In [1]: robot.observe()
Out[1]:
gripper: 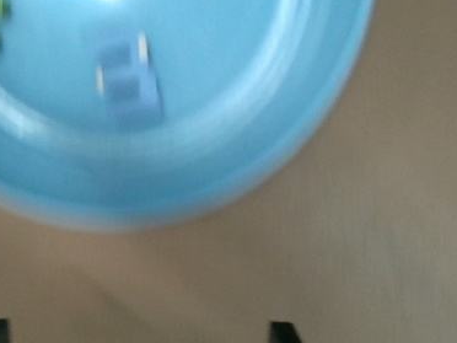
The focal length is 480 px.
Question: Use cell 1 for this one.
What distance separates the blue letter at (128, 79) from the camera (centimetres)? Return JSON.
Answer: {"value_cm": 19.6}

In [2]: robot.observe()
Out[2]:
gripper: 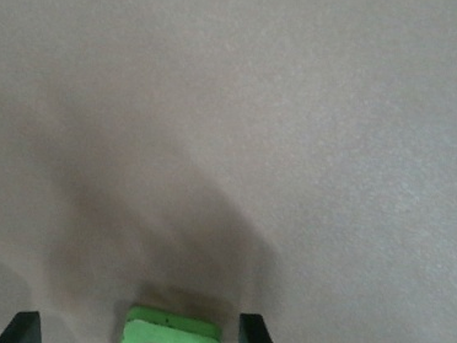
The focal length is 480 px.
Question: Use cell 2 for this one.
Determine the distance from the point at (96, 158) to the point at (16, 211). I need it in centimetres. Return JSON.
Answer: {"value_cm": 3.2}

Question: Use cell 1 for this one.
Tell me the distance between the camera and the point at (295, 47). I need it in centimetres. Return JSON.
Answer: {"value_cm": 19.8}

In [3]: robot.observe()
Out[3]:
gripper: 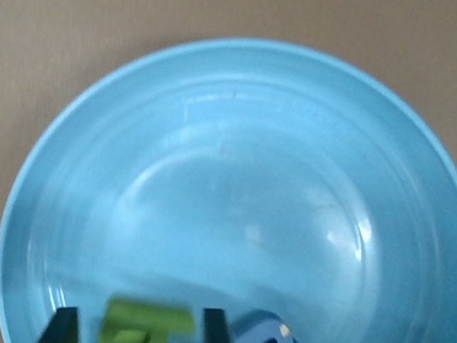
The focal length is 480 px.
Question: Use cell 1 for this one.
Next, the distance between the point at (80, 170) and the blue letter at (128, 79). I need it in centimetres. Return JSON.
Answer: {"value_cm": 4.3}

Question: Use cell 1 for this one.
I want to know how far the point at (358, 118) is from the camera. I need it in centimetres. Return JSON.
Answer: {"value_cm": 22.2}

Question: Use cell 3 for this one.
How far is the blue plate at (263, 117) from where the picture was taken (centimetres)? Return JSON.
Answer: {"value_cm": 21.2}

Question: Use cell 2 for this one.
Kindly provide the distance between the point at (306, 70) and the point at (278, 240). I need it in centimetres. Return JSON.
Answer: {"value_cm": 5.3}

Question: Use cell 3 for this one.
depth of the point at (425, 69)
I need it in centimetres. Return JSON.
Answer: {"value_cm": 22.5}

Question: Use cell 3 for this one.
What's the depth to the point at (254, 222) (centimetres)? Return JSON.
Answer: {"value_cm": 22.0}

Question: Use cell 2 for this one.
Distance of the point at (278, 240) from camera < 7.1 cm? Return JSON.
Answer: {"value": false}

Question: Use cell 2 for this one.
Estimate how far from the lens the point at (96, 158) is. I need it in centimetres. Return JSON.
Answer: {"value_cm": 14.4}

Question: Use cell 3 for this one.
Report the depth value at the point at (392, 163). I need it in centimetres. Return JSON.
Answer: {"value_cm": 21.1}

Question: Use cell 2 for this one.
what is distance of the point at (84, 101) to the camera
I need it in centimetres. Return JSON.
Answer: {"value_cm": 14.0}

